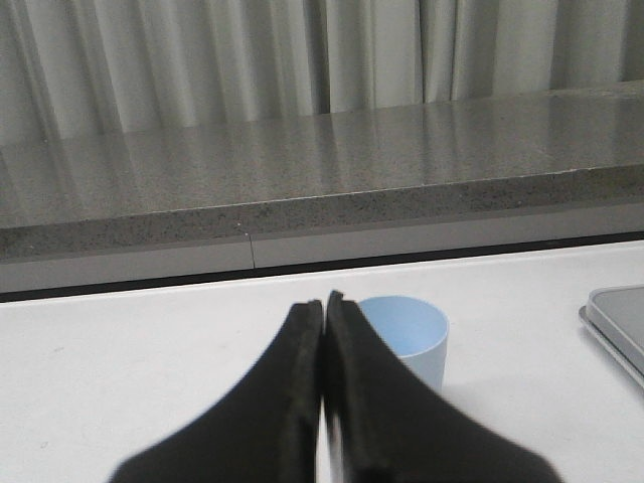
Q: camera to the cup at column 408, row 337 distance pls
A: 37.0 centimeters
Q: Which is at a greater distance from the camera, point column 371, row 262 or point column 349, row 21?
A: point column 349, row 21
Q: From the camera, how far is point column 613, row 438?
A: 32.8 centimeters
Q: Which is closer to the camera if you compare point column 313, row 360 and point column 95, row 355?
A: point column 313, row 360
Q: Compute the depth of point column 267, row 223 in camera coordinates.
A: 57.5 centimeters
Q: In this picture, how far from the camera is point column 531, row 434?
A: 33.9 centimeters
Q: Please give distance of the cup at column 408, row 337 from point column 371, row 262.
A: 23.6 centimeters
